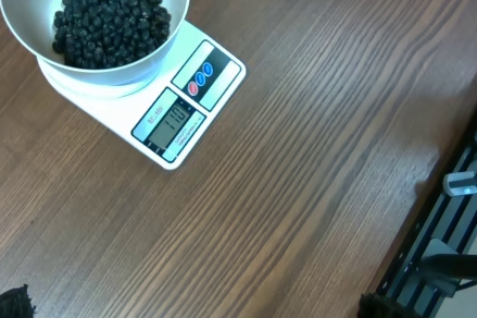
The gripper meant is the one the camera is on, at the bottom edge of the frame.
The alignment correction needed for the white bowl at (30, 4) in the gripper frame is 0.168 metres to the left and 0.080 metres up.
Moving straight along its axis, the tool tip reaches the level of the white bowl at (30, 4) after 0.308 metres.
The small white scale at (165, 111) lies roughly 0.310 metres from the fingertips.
